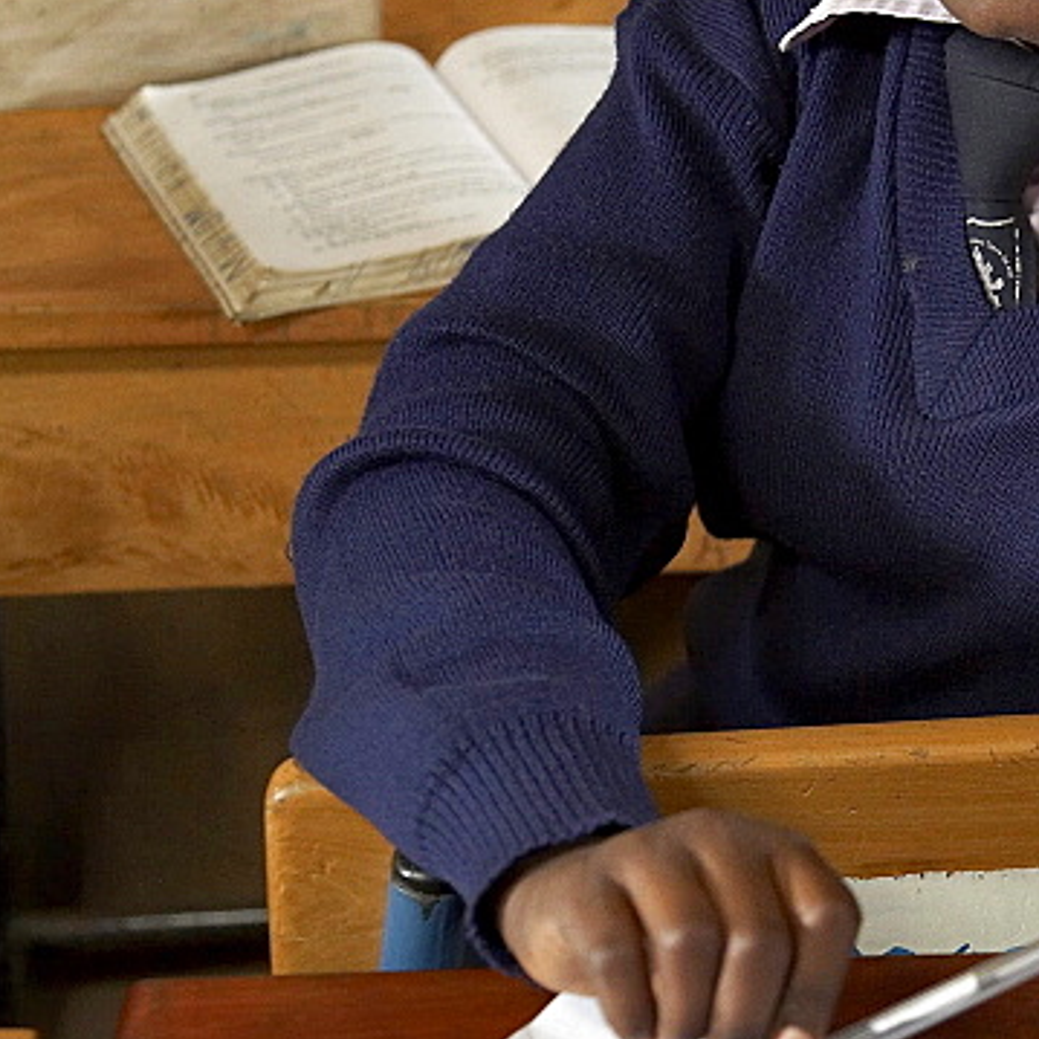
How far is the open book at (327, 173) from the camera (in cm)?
179.4
